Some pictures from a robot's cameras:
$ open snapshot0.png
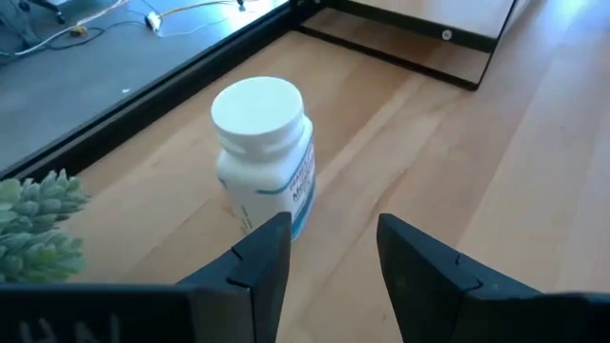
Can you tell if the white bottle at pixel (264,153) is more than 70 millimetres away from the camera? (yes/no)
Yes.
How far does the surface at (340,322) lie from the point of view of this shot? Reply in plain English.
Estimated at 152 millimetres.
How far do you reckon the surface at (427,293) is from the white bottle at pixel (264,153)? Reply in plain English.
Around 83 millimetres, point to point.
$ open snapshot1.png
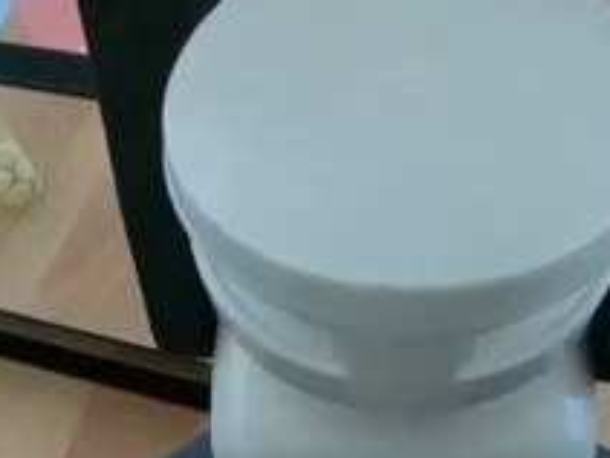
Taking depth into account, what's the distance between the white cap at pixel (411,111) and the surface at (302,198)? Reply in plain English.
Around 11 millimetres, point to point.
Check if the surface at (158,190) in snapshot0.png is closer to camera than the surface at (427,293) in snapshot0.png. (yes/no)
No.
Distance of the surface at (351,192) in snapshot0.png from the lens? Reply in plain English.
I'd estimate 204 millimetres.
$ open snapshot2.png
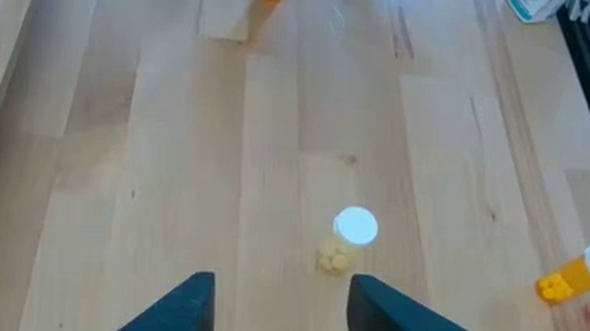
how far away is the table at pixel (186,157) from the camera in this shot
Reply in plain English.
403 millimetres or so.
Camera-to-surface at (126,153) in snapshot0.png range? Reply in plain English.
About 241 millimetres from the camera.
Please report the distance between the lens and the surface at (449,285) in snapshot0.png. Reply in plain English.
Roughly 61 millimetres from the viewpoint.
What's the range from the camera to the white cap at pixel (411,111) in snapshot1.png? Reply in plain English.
I'd estimate 69 millimetres.
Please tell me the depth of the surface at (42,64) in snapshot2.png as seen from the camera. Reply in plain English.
The surface at (42,64) in snapshot2.png sits about 419 millimetres away.
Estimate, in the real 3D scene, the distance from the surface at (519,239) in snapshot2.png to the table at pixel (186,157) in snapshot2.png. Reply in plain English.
My estimate is 275 millimetres.
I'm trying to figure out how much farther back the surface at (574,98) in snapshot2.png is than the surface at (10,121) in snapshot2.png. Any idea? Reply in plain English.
The gap is 147 millimetres.
